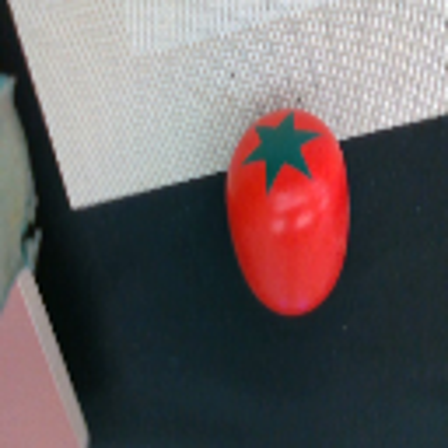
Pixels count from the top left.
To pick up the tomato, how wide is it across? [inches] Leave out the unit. 1.8
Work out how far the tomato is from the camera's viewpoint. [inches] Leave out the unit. 6.4
